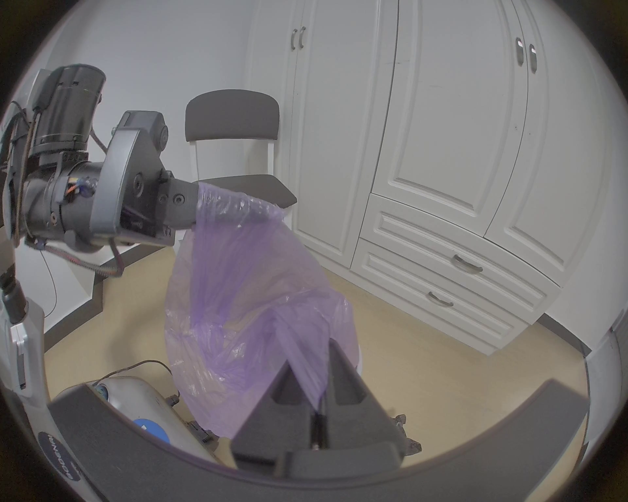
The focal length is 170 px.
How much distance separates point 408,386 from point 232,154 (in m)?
1.549

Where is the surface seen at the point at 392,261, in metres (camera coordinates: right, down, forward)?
(0.302, 0.039, 0.621)

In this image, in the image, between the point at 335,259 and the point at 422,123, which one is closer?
the point at 422,123

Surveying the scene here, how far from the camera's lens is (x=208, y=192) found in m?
0.086

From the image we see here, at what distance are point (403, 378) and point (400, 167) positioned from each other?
69.7 centimetres

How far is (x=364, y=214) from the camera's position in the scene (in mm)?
610

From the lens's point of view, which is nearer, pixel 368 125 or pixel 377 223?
pixel 368 125

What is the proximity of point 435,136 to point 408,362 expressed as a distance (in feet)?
2.432

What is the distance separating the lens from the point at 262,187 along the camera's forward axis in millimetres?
516

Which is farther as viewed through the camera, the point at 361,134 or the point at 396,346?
the point at 396,346

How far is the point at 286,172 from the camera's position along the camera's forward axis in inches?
29.78

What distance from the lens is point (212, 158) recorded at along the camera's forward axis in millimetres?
917

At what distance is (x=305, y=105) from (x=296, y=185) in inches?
13.60

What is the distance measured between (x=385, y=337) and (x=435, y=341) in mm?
237

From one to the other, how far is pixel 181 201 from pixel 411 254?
0.639 m

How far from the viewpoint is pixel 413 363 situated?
0.493 meters

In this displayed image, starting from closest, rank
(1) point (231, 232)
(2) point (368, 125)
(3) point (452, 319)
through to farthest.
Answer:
(1) point (231, 232) → (2) point (368, 125) → (3) point (452, 319)

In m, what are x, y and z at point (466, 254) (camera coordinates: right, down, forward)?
(0.486, 0.010, 0.428)

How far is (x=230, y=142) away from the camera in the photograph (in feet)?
3.133

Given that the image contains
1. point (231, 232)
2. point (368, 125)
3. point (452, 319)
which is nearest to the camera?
point (231, 232)

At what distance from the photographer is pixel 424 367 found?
1.567 feet

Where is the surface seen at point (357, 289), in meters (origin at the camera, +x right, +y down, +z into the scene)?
(0.212, 0.181, 0.790)

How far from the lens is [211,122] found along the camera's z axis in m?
0.494
